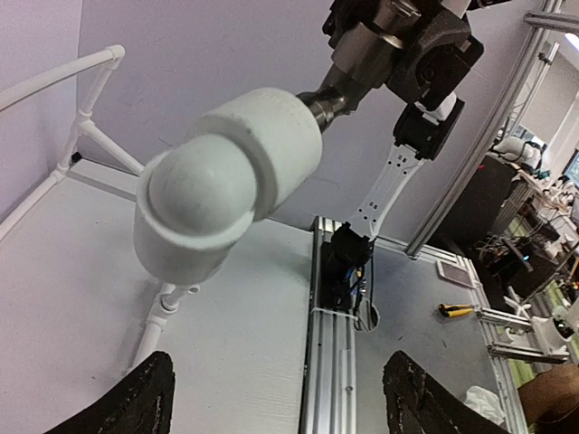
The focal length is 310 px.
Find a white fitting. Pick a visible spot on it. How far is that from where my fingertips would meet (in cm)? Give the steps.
Where the fingertips would meet: at (282, 367), depth ≈ 9.4 cm
White fitting: at (254, 148), depth ≈ 8.0 cm
Ahead = object depth - fingertip depth = 8.0 - 9.4 = -1.4 cm
Right of the fingertips ≈ -0.7 cm
Down from the fingertips ≈ -6.8 cm
Total distance = sqrt(ahead^2 + right^2 + down^2) = sqrt((-1.4)^2 + (-0.7)^2 + (-6.8)^2) = 7.0 cm
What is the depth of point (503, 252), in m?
1.960
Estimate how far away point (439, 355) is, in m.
0.590
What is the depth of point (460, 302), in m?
0.760
